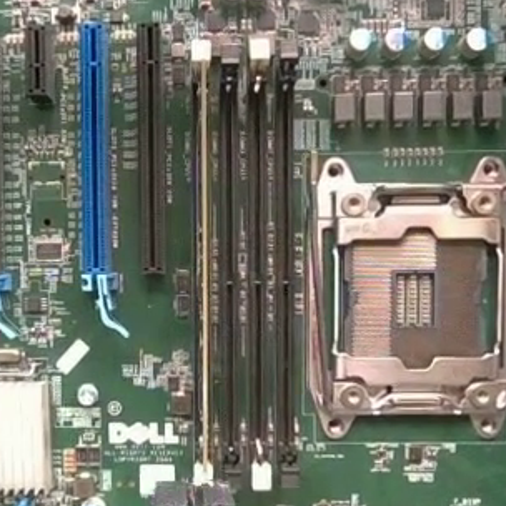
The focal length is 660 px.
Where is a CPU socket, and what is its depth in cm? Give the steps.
Location: (415, 263)
Opposite edges: (413, 184), (415, 416)
Size in the image = √((415 - 413)² + (416 - 184)²) = 232 px
Physical size ≈ 8.4 cm
Depth = focal length × physical size / size in the image = 660 × 8.4 / 232 = 23.9 cm
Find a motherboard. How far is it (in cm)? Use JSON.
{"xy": [237, 237], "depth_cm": 24.2}
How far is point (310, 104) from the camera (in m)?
0.241
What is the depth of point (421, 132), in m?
0.239
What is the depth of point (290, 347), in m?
0.242
